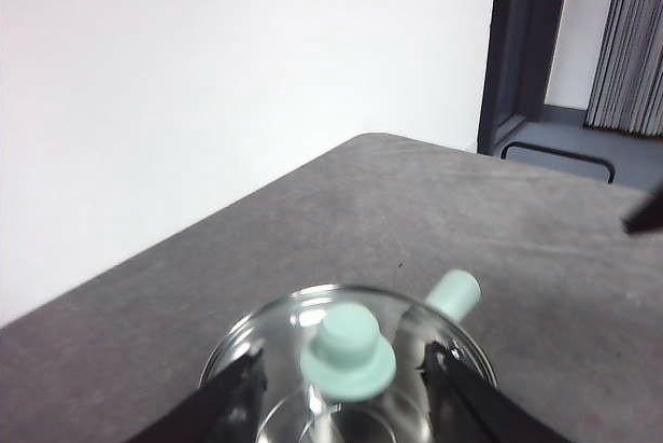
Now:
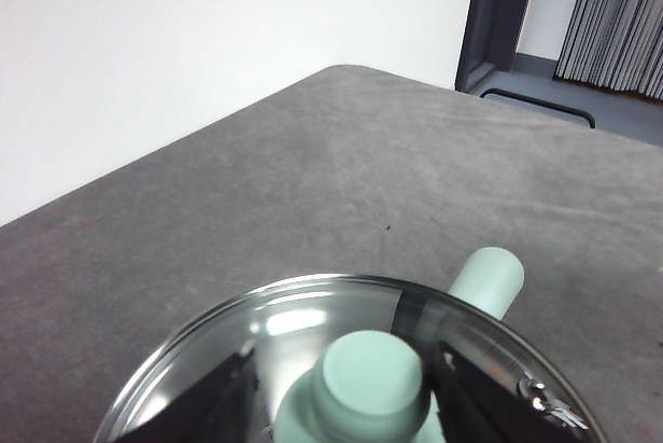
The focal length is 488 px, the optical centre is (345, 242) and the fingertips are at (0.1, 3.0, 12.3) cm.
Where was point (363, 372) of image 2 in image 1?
[345, 323]
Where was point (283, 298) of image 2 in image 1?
[309, 300]
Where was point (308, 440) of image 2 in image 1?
[318, 360]
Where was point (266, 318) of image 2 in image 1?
[299, 314]
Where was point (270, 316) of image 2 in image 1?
[302, 313]
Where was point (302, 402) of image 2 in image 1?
[315, 345]
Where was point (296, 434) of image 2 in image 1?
[312, 359]
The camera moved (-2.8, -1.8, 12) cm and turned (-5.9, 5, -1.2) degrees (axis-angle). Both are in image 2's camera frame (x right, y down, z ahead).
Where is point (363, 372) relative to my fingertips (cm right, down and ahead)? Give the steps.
Match in image 1: (345, 323)
Lens distortion: small
With the camera's turn undone = (345, 323) rotated by (5.9, -5, 1.2) degrees = (301, 272)
Shift in y = 272 − 372 = -100 px
Pixels from centre = 272 − 242 = 30 px
Depth = (focal length × move down − pixels from centre × move ahead) / shift = (488 × (-1.8) − 30 × 12) / (-100) = (-878.4 − 360) / (-100) = -1238.4 / (-100) = 12.4 cm
Right of the camera = (x − centre x) × depth / focal length = (363 − 345) × 12.4 / 488 = 0.5 cm
Down from the camera = (y − centre y) × depth / focal length = (372 − 242) × 12.4 / 488 = 3.3 cm
From the fingertips = (right, down, depth) − fingertips = (0.5, 3.3, 12.4) − (0.1, 3.0, 12.3) = (0.4, 0.3, 0.1) cm
Between the fingers? yes
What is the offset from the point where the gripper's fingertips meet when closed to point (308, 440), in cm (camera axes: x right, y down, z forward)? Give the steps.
Match in image 1: (318, 360)
Lens distortion: small
With the camera's turn undone = (318, 360) rotated by (5.9, -5, 1.2) degrees = (274, 308)
Shift in y = 308 − 440 = -132 px
Pixels from centre = 308 − 242 = 66 px
Depth = (focal length × move down − pixels from centre × move ahead) / shift = (488 × (-1.8) − 66 × 12) / (-132) = (-878.4 − 792) / (-132) = -1670.4 / (-132) = 12.7 cm
Right of the camera = (x − centre x) × depth / focal length = (308 − 345) × 12.7 / 488 = -1.0 cm
Down from the camera = (y − centre y) × depth / focal length = (440 − 242) × 12.7 / 488 = 5.2 cm
From the fingertips = (right, down, depth) − fingertips = (-1.0, 5.2, 12.7) − (0.1, 3.0, 12.3) = (-1.1, 2.2, 0.4) cm
Between the fingers? no
